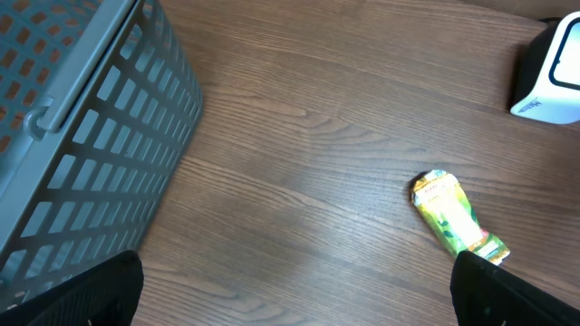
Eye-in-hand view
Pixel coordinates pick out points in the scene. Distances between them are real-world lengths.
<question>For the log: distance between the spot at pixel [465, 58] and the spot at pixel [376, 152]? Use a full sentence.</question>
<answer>The segment joining the spot at pixel [465, 58] and the spot at pixel [376, 152] has a length of 0.209 m.</answer>
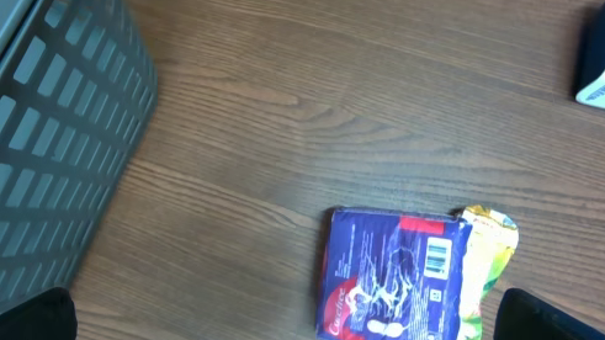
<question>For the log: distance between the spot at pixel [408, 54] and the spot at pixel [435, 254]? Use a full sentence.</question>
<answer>The segment joining the spot at pixel [408, 54] and the spot at pixel [435, 254] has a length of 0.237 m.</answer>
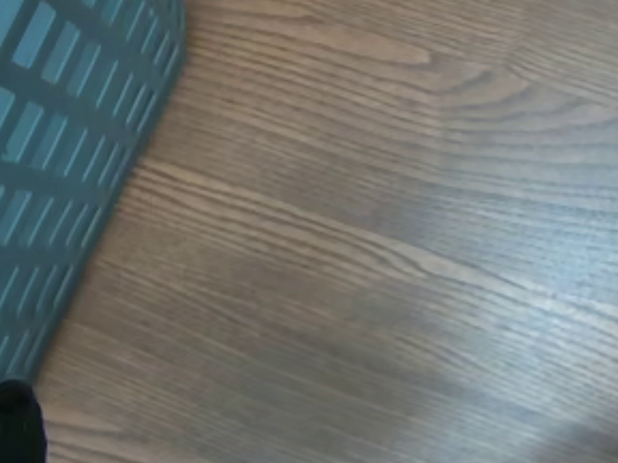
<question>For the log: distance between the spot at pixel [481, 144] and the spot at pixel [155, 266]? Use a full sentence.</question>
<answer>The segment joining the spot at pixel [481, 144] and the spot at pixel [155, 266] has a length of 0.220 m.</answer>
